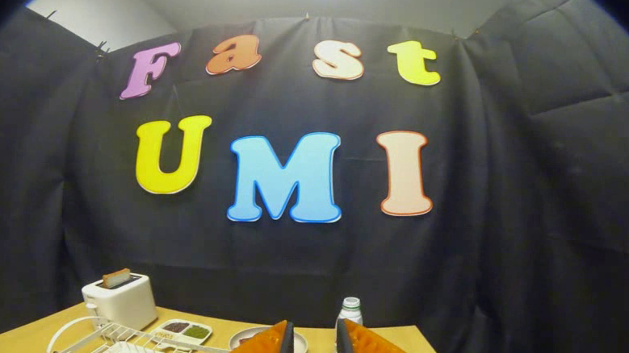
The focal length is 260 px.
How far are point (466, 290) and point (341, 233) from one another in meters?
0.518

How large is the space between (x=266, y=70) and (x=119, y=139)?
2.129 feet

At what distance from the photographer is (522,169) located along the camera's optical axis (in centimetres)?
66.0

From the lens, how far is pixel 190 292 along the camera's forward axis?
0.739 m

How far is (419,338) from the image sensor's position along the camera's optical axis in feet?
1.884

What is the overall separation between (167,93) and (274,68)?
1.407 feet

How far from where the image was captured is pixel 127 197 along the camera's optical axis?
80.3cm

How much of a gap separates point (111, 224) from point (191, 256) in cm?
39.3

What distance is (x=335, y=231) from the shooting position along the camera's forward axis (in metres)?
0.777

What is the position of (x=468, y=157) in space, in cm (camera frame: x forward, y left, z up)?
(80.2, -52.5, 9.5)

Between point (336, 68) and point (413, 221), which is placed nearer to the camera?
point (413, 221)

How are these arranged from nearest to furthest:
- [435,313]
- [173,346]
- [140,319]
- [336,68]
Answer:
[173,346]
[140,319]
[435,313]
[336,68]

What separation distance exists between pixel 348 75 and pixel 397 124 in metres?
0.270

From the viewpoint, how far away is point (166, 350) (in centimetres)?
43.0

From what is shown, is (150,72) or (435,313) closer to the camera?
(435,313)

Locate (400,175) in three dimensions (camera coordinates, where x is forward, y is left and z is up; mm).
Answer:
(808, -272, 11)

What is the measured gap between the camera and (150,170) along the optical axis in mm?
824

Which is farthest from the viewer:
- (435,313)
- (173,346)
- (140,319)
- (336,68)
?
(336,68)

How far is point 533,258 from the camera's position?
554 mm

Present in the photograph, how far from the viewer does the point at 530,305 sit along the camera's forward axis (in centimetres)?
49.9

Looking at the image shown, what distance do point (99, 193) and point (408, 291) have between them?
122.5 centimetres

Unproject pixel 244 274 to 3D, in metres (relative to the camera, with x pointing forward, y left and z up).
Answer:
(0.753, 0.223, -0.345)
